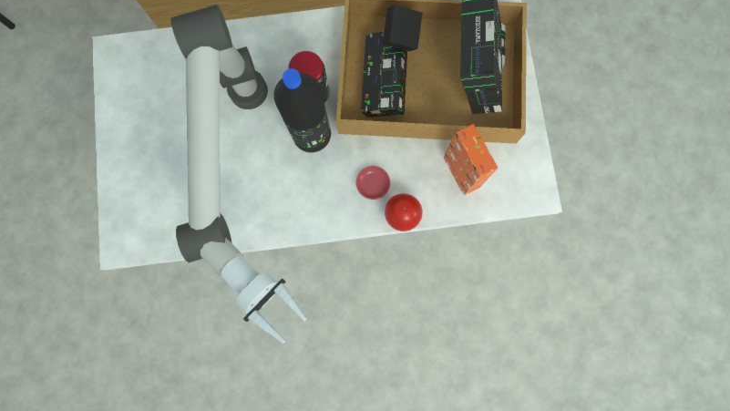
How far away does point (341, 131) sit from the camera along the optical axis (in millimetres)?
1201

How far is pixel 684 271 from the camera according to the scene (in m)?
1.930

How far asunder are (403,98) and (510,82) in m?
0.258

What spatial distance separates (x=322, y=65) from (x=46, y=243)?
4.795ft

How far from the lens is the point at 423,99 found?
1.227 m

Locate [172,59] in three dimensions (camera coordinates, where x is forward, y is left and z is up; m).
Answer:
(1.257, 0.448, 0.340)

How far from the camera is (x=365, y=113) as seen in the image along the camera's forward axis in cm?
119.6

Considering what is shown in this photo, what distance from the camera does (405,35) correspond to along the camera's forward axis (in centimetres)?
115.1

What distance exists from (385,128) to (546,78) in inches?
45.80

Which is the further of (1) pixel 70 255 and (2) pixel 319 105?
(1) pixel 70 255

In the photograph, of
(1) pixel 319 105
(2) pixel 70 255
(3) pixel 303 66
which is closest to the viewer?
(1) pixel 319 105

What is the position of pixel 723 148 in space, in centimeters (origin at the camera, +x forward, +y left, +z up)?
(200.9, -133.1, 21.3)

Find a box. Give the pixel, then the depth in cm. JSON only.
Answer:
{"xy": [383, 78], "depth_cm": 118.2}

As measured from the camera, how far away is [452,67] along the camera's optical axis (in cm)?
124.0

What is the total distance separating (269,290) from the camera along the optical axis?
863 millimetres

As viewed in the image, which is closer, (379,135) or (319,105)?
(319,105)

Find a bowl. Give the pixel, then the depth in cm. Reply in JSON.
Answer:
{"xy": [373, 182], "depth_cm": 119.3}

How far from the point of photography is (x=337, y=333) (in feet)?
6.263

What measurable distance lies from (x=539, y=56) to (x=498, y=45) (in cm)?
106.4
